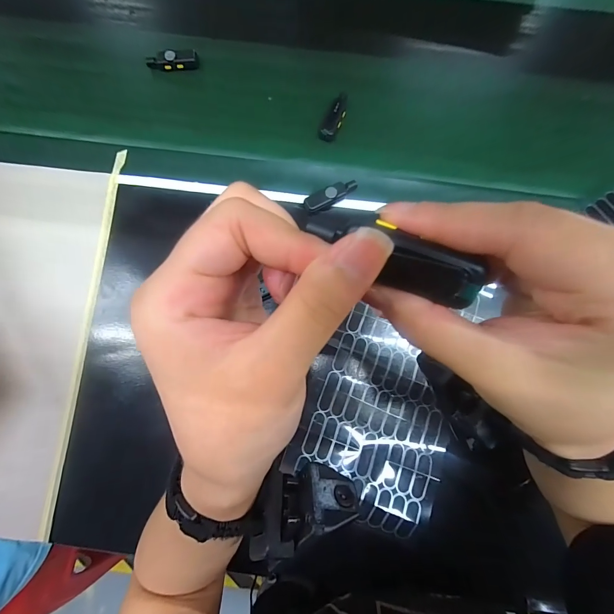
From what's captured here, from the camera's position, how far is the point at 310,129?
1.180ft

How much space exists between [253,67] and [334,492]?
17.77 inches

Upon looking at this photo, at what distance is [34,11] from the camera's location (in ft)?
2.357

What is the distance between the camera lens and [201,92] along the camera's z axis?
1.220ft

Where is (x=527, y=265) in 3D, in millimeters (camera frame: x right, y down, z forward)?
(58, -11, 82)

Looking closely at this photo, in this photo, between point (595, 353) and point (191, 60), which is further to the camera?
point (191, 60)

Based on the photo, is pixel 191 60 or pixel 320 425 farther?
pixel 191 60

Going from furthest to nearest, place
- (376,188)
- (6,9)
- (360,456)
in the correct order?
(6,9) > (376,188) > (360,456)

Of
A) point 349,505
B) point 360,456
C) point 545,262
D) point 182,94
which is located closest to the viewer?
point 545,262

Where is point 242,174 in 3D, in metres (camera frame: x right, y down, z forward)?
(-0.068, -0.141, 0.333)

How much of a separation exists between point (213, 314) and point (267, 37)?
880 mm

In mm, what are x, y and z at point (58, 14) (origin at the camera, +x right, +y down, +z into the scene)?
(-581, -685, 735)

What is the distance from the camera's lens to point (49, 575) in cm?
57.5

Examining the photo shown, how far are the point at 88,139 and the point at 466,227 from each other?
16.63 inches

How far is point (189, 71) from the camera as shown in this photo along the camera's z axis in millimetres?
371

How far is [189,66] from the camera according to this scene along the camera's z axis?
1.198 ft

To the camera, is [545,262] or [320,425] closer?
[545,262]

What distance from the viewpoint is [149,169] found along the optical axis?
33.8cm

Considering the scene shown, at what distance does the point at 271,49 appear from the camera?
39.6 centimetres

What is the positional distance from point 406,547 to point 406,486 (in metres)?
0.062

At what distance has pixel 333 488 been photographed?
0.158m

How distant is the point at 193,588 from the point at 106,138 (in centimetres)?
43.2

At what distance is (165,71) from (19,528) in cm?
52.3
